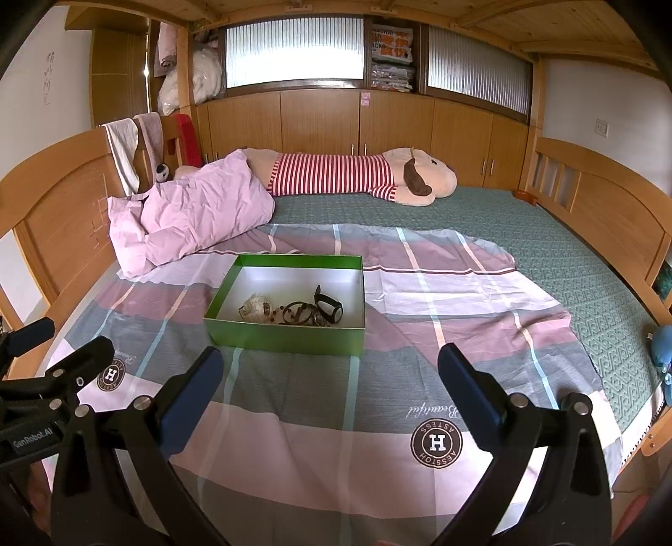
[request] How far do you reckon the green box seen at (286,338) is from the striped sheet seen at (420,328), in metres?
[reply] 0.254
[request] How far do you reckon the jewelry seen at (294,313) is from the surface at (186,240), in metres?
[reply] 0.404
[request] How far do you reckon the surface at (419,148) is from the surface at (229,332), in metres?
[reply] 1.233
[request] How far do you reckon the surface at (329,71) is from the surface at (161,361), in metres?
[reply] 1.360
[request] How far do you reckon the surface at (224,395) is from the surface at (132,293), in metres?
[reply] 0.429
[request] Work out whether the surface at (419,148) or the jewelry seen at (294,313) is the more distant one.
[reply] surface at (419,148)
